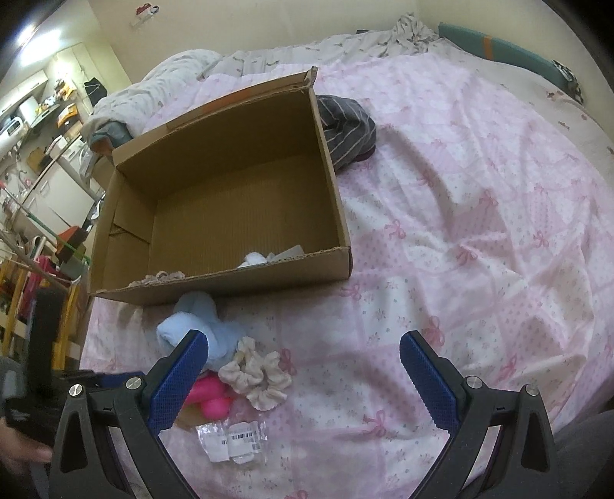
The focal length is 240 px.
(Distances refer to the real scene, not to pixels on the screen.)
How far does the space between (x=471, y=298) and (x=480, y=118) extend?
1.245ft

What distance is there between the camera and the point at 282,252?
0.254 metres

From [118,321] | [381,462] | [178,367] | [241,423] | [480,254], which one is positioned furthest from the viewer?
[118,321]

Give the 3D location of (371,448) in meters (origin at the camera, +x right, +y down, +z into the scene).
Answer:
(0.050, 0.149, 0.127)

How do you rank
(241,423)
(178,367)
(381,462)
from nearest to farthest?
(178,367), (381,462), (241,423)

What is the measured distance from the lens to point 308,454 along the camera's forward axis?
0.433 ft

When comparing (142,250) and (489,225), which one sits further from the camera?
(142,250)

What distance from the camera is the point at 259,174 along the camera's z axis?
304 millimetres

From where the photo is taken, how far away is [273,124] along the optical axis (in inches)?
9.70

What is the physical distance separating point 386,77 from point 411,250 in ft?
1.885

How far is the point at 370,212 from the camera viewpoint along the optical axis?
26.3 cm

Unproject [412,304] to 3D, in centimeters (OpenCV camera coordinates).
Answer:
(8.8, 4.5, 17.9)

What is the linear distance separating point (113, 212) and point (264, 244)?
217 millimetres

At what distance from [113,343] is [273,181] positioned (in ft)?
1.055

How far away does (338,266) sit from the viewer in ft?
0.581

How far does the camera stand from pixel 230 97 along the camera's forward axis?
1.152 ft

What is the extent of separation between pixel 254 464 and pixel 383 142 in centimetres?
42.9

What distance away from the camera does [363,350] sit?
0.168m

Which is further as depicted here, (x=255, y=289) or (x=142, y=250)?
(x=142, y=250)

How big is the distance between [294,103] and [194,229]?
20.3cm

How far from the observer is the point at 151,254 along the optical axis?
0.981ft

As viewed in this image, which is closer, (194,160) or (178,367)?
(178,367)

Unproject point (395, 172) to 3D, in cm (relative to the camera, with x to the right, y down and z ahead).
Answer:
(11.7, -10.4, 29.1)
